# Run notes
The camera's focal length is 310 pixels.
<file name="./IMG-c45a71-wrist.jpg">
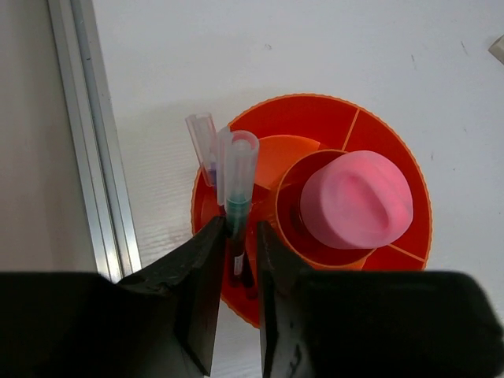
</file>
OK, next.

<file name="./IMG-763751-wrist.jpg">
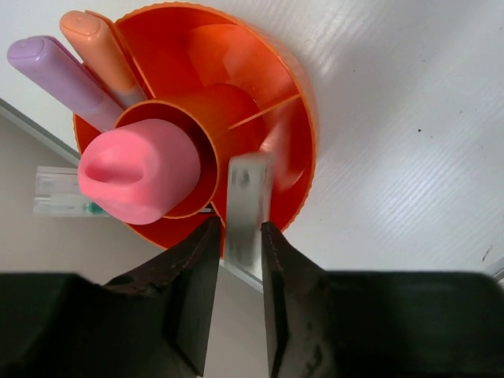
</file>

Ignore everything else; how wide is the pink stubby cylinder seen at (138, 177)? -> 47 mm
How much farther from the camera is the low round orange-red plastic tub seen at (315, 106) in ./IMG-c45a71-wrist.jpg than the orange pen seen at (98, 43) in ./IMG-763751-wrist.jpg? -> 64 mm
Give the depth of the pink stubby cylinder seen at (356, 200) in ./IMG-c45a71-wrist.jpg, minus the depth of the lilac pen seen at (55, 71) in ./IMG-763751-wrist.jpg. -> -20 mm
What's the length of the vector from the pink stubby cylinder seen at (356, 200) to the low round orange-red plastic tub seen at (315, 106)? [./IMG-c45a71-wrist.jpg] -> 103 mm
